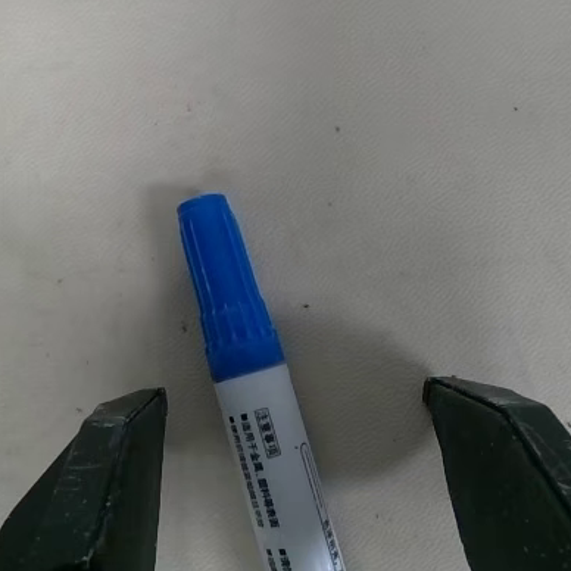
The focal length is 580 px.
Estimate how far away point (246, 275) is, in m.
0.106
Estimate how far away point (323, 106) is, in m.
0.119
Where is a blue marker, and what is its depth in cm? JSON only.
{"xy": [300, 551], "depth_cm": 10.0}
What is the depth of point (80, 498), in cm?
6.8
